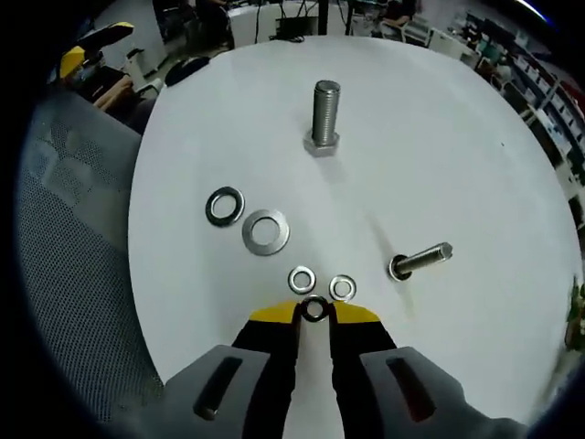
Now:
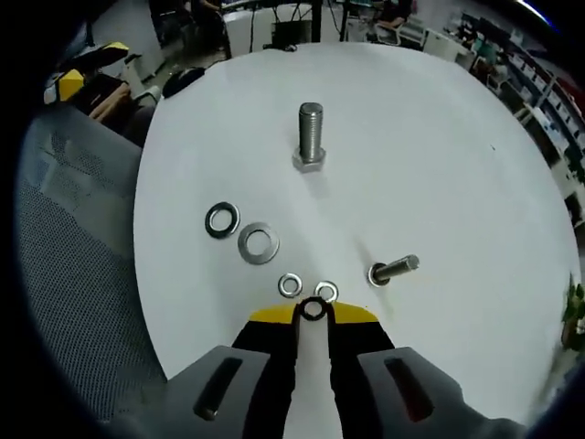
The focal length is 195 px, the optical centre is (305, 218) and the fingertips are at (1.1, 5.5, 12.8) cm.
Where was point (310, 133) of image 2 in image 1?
[325, 113]
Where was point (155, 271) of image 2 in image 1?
[150, 262]
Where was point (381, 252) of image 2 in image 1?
[401, 243]
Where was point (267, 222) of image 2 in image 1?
[276, 209]
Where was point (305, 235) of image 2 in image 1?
[319, 223]
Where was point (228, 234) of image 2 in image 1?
[231, 222]
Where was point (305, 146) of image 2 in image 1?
[319, 128]
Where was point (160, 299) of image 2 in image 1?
[154, 293]
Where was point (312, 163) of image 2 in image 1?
[325, 146]
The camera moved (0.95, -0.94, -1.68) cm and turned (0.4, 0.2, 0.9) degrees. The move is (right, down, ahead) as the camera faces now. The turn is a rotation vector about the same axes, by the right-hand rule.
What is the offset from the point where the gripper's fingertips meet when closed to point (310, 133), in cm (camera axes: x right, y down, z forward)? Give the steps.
In image 1: (325, 113)
Lens distortion: too large to triangulate
Depth ≈ 15.0 cm
Right of the camera ≈ 0.4 cm
Down from the camera ≈ -7.0 cm
From the fingertips = (right, down, depth) - fingertips = (0.4, -7.0, 15.0) - (1.1, 5.5, 12.8) = (-0.7, -12.5, 2.2) cm
Between the fingers? no
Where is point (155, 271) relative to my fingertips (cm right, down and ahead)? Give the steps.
In image 1: (150, 262)
Lens distortion: too large to triangulate
Depth ≈ 14.8 cm
Right of the camera ≈ -15.2 cm
Down from the camera ≈ 5.3 cm
From the fingertips = (right, down, depth) - fingertips = (-15.2, 5.3, 14.8) - (1.1, 5.5, 12.8) = (-16.3, -0.2, 2.0) cm
Between the fingers? no
